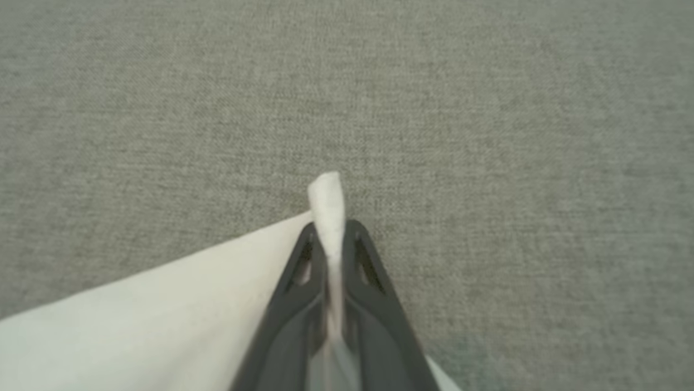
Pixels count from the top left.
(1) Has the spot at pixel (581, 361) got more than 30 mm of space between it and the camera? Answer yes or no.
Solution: yes
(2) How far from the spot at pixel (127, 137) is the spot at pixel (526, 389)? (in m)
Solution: 0.11 m
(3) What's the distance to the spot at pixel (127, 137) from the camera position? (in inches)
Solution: 4 in
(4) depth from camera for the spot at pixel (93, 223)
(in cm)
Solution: 9 cm
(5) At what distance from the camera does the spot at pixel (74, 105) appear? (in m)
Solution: 0.11 m
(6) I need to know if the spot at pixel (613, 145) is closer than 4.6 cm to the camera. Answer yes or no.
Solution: no
